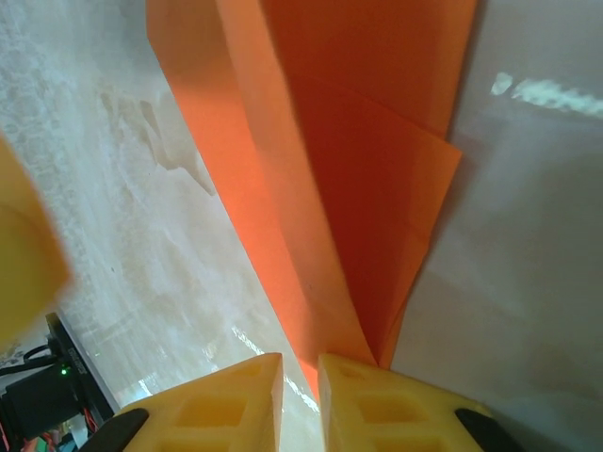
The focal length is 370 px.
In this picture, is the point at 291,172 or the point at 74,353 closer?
the point at 291,172

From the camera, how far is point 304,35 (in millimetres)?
64

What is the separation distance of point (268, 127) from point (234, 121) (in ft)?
0.048

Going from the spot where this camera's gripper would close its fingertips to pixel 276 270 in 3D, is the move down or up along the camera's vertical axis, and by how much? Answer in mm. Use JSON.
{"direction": "up", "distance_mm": 25}

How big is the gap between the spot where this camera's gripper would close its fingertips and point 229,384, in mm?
26

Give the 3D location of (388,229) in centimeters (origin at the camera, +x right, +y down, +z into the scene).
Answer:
(1.5, 0.0, 6.6)

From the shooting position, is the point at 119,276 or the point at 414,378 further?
the point at 119,276

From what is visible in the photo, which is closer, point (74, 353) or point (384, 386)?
point (384, 386)

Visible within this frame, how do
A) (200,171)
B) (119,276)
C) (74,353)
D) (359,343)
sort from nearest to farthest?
(359,343) < (200,171) < (119,276) < (74,353)

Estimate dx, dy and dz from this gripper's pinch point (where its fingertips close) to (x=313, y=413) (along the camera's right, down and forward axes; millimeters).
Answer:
(3, 16, 9)

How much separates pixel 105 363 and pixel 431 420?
0.322 m

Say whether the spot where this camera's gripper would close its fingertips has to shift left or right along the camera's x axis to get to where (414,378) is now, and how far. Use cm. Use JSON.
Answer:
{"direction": "right", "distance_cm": 2.2}

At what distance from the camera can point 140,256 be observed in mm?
168

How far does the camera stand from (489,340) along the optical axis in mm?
60

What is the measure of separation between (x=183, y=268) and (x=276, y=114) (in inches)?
3.29

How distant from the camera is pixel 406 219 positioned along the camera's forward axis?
0.207 feet

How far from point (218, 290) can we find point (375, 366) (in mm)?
62

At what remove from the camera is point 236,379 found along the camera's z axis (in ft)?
0.246

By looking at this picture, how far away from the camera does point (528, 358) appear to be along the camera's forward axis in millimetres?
56

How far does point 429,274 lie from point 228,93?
0.060m

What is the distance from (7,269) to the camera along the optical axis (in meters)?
0.041

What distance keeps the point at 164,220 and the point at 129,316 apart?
0.339 ft

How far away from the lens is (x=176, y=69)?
10.1 centimetres

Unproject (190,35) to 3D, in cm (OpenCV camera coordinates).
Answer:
(-2.8, -4.8, 9.1)

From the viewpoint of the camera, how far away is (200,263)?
126 millimetres

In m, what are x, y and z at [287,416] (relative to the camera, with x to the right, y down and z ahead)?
(-0.004, 0.058, 0.114)

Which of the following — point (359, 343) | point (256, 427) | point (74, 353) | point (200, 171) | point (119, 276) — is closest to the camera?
point (256, 427)
